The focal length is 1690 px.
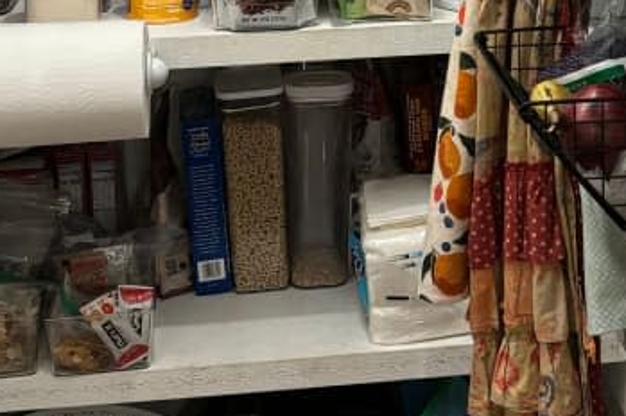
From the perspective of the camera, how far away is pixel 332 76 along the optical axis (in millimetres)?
2417

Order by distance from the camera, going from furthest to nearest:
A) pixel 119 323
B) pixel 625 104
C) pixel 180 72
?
1. pixel 180 72
2. pixel 119 323
3. pixel 625 104

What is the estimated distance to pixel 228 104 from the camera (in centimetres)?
239

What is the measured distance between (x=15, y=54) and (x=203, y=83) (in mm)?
656

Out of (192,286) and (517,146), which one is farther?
(192,286)

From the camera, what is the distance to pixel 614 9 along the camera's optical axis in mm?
1558

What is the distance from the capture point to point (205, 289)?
2.45m

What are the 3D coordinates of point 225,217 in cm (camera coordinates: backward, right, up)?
(-246, -13, -1)

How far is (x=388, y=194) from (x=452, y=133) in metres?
0.67

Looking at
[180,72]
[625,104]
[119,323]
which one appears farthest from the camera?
[180,72]

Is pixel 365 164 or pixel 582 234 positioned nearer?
pixel 582 234

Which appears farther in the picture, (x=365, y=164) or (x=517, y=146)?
(x=365, y=164)

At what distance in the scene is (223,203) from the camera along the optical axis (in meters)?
2.46

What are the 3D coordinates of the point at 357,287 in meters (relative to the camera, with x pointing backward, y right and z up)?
(-2.40, 0.06, -0.11)

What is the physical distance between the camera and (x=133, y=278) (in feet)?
7.43

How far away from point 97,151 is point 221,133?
0.20 meters

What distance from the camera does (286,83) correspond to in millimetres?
2413

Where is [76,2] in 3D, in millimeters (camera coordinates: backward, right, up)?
(-2188, -303, 263)

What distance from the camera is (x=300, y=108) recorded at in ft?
7.91

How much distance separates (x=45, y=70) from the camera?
1.99 meters

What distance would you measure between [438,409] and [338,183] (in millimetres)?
373

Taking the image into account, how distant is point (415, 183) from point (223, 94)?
0.98ft

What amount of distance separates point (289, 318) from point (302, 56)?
393 millimetres
